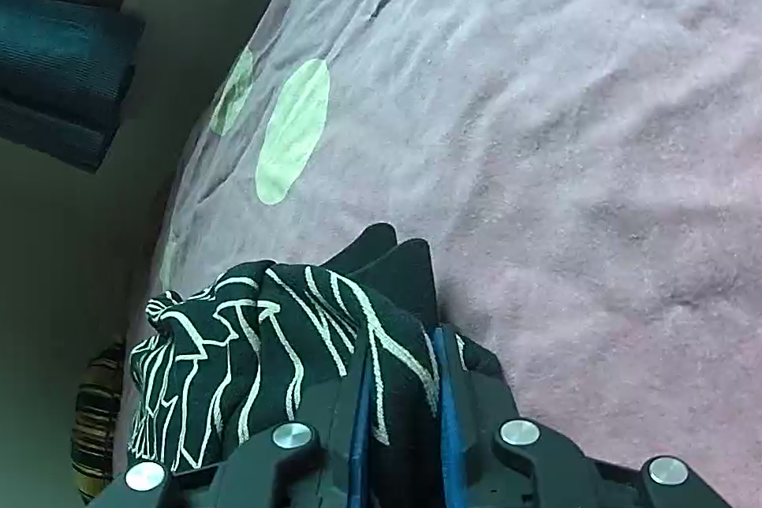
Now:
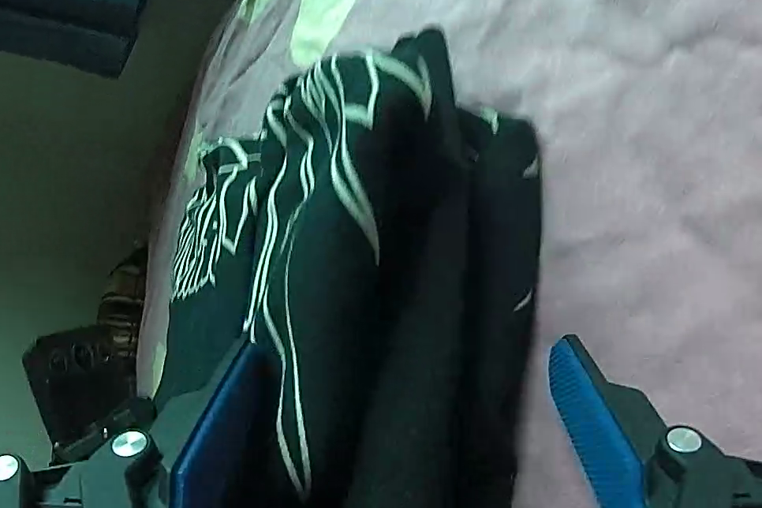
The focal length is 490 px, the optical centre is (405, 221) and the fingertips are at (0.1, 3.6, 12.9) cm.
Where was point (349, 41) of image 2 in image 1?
[310, 191]
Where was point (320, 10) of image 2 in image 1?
[284, 143]
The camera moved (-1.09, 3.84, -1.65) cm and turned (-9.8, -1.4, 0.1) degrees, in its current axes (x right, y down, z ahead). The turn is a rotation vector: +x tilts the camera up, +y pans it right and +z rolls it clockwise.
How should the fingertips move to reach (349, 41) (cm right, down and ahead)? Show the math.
In image 1: (310, 191)
Lens distortion: too large to triangulate
Depth by eye ≈ 23.7 cm
Right of the camera ≈ -2.8 cm
Down from the camera ≈ -9.2 cm
Offset = (right, down, depth) - fingertips = (-2.8, -9.2, 23.7) - (0.1, 3.6, 12.9) = (-2.9, -12.8, 10.8) cm
Between the fingers? no
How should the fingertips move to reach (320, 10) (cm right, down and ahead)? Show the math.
In image 1: (284, 143)
Lens distortion: too large to triangulate
Depth by eye ≈ 27.7 cm
Right of the camera ≈ -5.2 cm
Down from the camera ≈ -12.9 cm
Offset = (right, down, depth) - fingertips = (-5.2, -12.9, 27.7) - (0.1, 3.6, 12.9) = (-5.3, -16.5, 14.8) cm
Between the fingers? no
